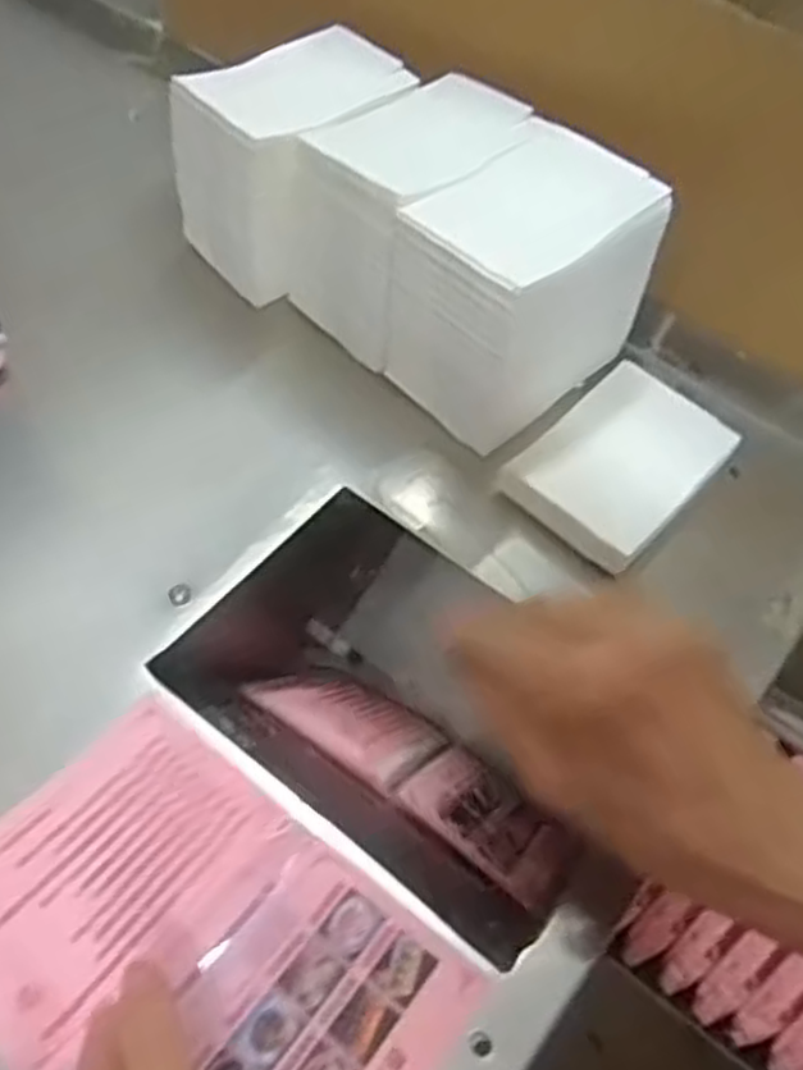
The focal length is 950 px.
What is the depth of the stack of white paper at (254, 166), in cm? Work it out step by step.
Edge pixels: (345, 27), (201, 257)
True span ≈ 13.8 cm
Span in pixels = √((345 − 201)² + (257 − 27)²) = 271 px
Depth = focal length × true span / span in pixels = 950 × 13.8 / 271 = 48.4 cm
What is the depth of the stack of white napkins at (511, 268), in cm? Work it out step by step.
Edge pixels: (392, 383), (653, 176)
True span ≈ 15.0 cm
Span in pixels = √((653 − 392)² + (383 − 176)²) = 333 px
Depth = focal length × true span / span in pixels = 950 × 15.0 / 333 = 42.8 cm
